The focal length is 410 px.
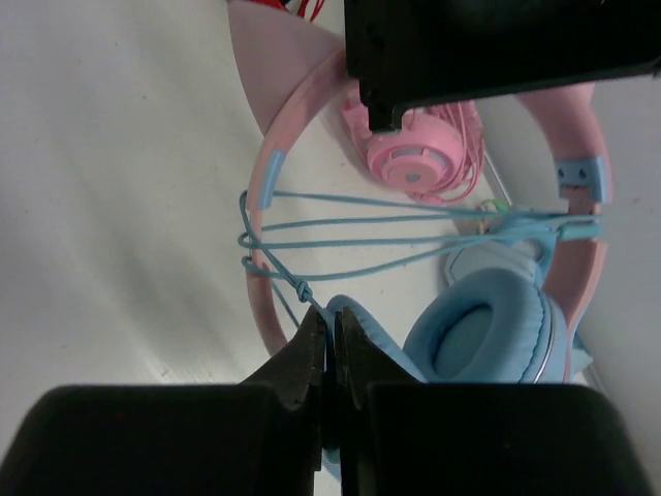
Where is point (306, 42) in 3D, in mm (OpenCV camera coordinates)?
(-11, -76, 147)

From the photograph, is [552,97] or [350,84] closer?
[350,84]

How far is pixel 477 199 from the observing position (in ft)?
1.882

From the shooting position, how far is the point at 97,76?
0.346m

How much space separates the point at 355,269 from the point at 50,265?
28.2cm

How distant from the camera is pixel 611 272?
60.3cm

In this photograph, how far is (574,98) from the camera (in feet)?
0.552

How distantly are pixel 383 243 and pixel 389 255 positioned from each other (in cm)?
1.8

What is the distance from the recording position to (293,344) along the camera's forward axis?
103mm

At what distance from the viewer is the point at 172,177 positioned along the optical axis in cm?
36.7

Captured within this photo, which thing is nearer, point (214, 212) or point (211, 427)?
point (211, 427)

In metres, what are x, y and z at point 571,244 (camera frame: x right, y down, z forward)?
(0.116, -0.003, 0.198)

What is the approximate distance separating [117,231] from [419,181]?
0.300m

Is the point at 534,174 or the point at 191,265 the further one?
the point at 534,174

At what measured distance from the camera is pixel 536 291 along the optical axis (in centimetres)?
18.4

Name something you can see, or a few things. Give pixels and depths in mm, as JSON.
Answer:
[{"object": "headphones", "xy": [485, 331], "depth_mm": 190}]

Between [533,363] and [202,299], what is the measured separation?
28.2 cm

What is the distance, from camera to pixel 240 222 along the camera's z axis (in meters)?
0.393
